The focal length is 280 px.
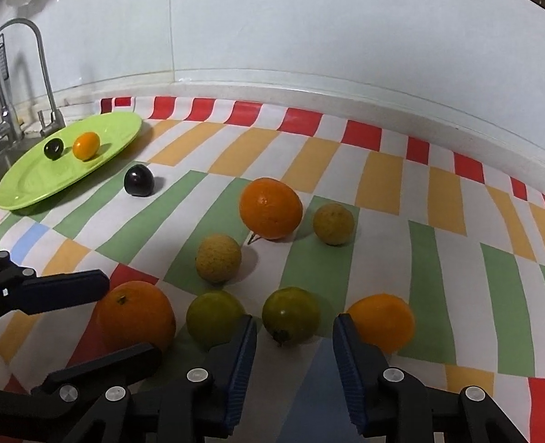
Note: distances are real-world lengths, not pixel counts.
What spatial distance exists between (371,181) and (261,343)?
0.176 metres

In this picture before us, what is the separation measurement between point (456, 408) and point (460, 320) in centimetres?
10.3

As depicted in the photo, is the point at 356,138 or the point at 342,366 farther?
the point at 356,138

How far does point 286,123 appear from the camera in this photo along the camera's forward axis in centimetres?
32.5

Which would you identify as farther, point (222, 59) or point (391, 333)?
point (222, 59)

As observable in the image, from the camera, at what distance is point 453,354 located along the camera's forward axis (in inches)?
4.73

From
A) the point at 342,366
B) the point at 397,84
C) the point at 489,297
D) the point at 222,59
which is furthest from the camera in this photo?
the point at 222,59

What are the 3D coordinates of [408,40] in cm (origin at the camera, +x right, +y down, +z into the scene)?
(14.6, -20.9, 24.2)

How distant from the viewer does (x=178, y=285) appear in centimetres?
15.8

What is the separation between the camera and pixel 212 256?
0.493 feet

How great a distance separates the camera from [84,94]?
1.391ft

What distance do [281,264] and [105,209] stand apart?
0.162 meters

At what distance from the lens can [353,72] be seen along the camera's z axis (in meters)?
0.293

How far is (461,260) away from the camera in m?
0.173

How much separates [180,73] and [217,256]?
0.339 meters

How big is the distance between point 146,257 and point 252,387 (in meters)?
0.109

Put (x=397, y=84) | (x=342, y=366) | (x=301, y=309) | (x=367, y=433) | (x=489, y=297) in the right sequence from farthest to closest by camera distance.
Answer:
(x=397, y=84), (x=489, y=297), (x=301, y=309), (x=342, y=366), (x=367, y=433)

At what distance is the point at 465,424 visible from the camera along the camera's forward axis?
0.152 feet

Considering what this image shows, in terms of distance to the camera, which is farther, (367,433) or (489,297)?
(489,297)

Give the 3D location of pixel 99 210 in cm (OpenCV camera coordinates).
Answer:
(-15.1, -1.3, 21.3)

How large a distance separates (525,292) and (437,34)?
277 mm

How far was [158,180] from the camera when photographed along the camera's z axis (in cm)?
24.3

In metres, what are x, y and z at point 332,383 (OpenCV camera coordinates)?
(0.028, 0.076, 0.115)
